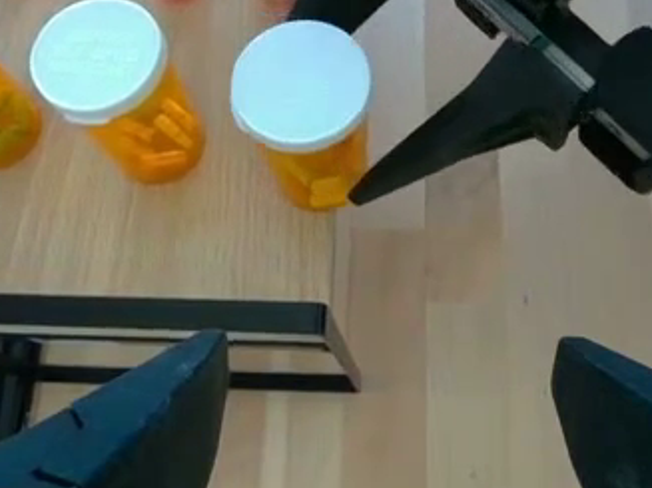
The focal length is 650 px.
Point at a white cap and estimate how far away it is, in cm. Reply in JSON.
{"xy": [300, 76], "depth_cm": 21.4}
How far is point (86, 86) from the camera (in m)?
0.217
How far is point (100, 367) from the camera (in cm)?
40.1
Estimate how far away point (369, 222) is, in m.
0.418
